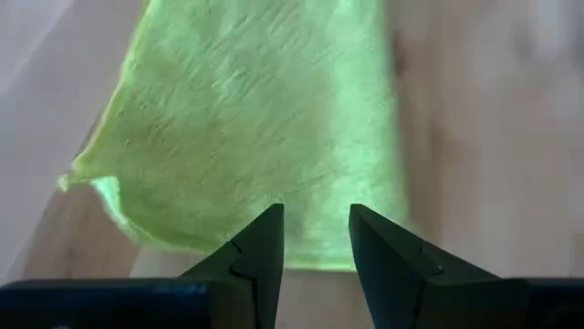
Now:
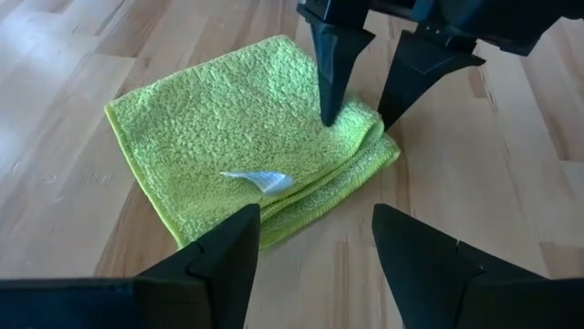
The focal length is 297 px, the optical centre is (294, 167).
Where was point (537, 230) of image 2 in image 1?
[568, 215]
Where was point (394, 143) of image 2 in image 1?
moved
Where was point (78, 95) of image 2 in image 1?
out of view
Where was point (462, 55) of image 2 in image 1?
moved
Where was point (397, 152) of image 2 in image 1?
moved
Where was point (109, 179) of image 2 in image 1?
[70, 91]
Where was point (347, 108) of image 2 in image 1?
moved
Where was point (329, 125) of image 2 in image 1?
moved
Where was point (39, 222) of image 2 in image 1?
out of view
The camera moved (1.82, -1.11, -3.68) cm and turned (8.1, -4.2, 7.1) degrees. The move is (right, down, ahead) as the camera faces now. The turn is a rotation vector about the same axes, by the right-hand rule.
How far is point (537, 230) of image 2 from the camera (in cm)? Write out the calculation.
In image 1: (568, 215)
Lens distortion: small
With the camera's turn undone = (568, 215) rotated by (-8.1, 4.2, -7.1) degrees = (627, 225)
Parallax in x = 627 - 537 = 90 px
Pixels from centre = 627 - 294 = 333 px
Depth = (focal length * move right - pixels from centre * move ahead) / parallax = (297 * 1.82 - 333 * (-3.68)) / 90 = (540.54 - (-1225.44)) / 90 = 1765.98 / 90 = 19.6 cm
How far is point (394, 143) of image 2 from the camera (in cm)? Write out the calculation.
In image 1: it moved, so can't triangulate
Depth ≈ 21.2 cm
